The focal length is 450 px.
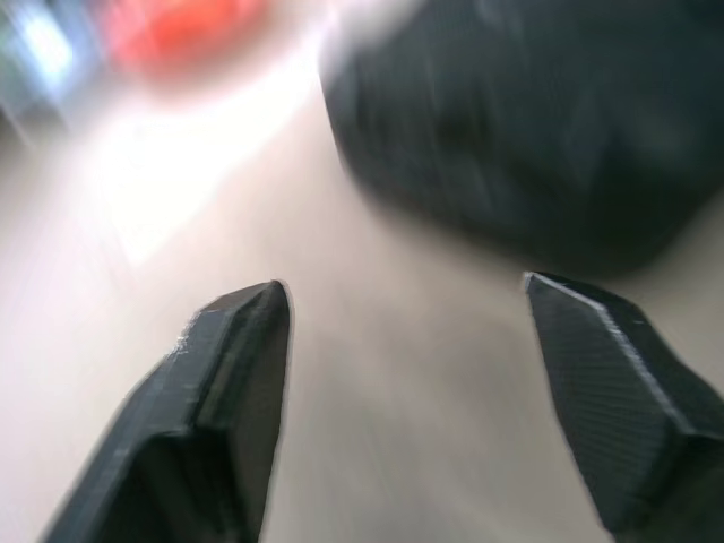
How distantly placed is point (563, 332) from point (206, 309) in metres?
0.07

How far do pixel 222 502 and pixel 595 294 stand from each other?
0.07 m

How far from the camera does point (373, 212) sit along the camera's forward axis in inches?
6.33

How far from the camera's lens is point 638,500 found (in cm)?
6.2

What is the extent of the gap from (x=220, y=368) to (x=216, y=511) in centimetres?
2.0

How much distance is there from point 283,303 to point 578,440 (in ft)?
0.20

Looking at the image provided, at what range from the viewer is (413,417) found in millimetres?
105

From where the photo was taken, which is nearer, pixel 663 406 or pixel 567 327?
pixel 663 406

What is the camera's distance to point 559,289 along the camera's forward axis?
8.6 cm

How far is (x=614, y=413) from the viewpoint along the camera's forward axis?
6.6 centimetres

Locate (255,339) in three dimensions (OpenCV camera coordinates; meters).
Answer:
(-0.018, 0.011, 0.071)

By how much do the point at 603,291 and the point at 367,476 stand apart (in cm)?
6.2

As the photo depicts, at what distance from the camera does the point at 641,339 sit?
0.07 metres

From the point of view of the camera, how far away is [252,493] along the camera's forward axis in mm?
66

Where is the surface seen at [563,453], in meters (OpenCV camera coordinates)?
(0.038, 0.035, 0.086)

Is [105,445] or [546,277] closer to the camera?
[105,445]

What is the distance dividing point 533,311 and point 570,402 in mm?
22

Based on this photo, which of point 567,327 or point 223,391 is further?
point 567,327

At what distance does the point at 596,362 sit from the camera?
2.80 inches

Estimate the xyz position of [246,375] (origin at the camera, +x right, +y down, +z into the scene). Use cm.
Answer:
(-1.7, 1.5, 6.4)

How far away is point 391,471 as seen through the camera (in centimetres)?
9.7
